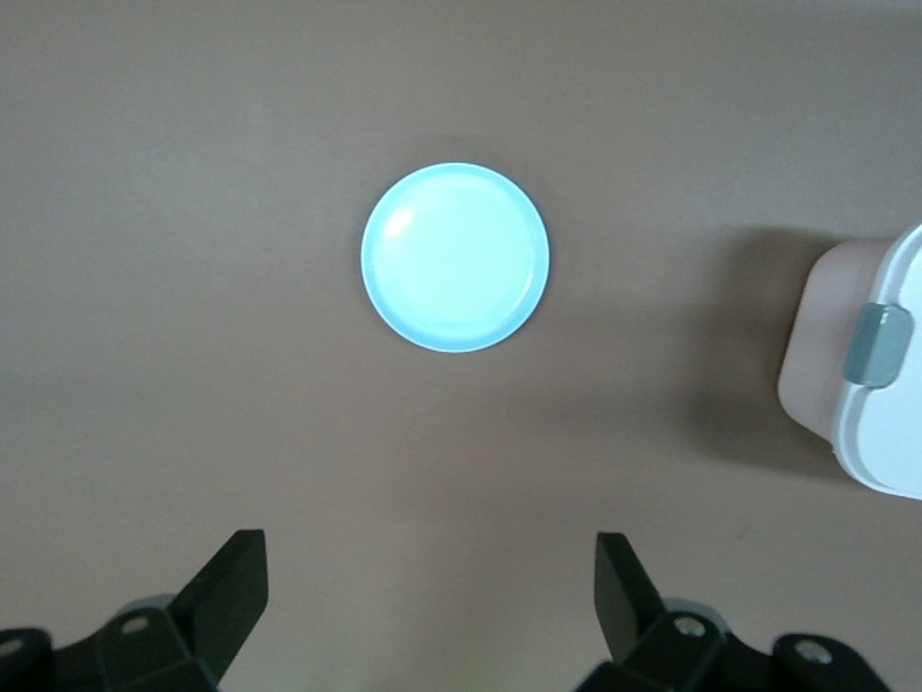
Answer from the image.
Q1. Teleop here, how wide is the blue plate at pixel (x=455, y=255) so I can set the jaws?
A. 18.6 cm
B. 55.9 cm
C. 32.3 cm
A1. A

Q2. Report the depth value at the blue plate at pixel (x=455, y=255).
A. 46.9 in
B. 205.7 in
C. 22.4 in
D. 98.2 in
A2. C

